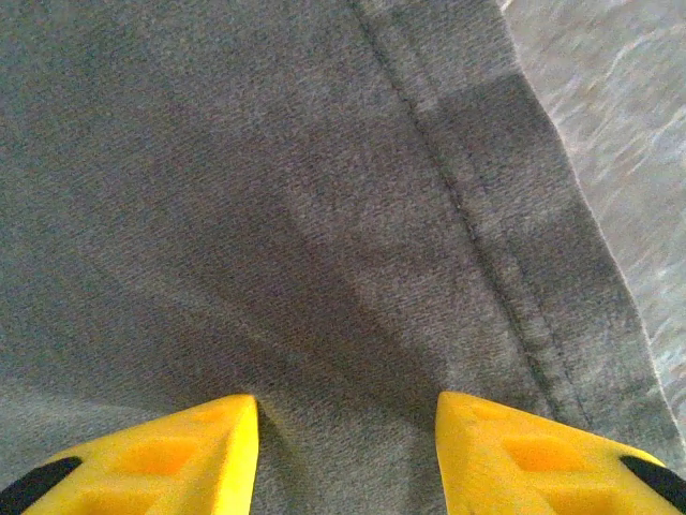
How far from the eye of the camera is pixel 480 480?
0.065 meters

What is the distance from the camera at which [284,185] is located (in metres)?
0.088

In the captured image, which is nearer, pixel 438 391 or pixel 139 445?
pixel 139 445

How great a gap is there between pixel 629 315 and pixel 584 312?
1.0 cm

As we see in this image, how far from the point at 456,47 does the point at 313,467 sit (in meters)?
0.097

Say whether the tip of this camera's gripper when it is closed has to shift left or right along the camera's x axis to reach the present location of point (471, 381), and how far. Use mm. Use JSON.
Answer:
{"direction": "right", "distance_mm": 28}

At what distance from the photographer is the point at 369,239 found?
89mm

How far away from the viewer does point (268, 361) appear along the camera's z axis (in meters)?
0.094

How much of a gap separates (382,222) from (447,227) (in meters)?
0.014

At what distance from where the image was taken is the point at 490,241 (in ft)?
0.293

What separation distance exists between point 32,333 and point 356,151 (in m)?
0.082

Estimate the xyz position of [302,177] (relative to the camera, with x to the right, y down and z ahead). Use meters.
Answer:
(-0.009, -0.016, 0.087)

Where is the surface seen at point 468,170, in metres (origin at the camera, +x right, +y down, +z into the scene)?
(0.025, -0.017, 0.087)

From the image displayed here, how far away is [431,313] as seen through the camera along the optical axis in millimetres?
92

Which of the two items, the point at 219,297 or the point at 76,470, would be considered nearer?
the point at 76,470

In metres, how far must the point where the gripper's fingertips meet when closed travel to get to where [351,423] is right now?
0.005

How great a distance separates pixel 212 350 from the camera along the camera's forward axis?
94 millimetres

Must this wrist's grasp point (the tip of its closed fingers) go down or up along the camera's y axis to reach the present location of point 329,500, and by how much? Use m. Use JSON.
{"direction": "down", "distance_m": 0.024}

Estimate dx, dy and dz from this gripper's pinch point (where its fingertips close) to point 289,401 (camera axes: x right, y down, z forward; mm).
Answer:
(-14, -1, 2)

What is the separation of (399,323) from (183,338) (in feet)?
0.158

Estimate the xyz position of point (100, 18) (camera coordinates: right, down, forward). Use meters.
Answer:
(-0.049, -0.047, 0.082)

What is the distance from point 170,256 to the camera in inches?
3.55

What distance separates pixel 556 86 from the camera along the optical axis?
0.276ft

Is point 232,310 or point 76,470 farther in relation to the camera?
point 232,310
